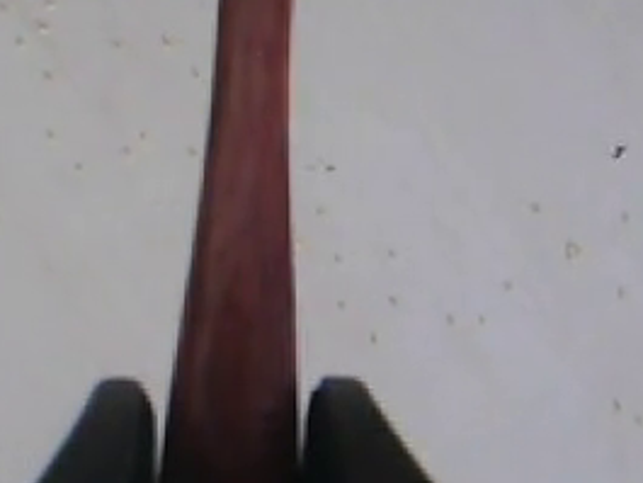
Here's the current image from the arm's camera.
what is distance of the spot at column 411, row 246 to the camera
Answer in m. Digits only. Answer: 0.305
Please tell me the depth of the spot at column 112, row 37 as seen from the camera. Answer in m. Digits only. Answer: 0.285
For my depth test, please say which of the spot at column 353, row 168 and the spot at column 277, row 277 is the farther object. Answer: spot at column 353, row 168
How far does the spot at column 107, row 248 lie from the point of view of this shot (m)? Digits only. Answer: 0.296
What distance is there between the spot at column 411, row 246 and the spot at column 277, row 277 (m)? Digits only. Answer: 0.205
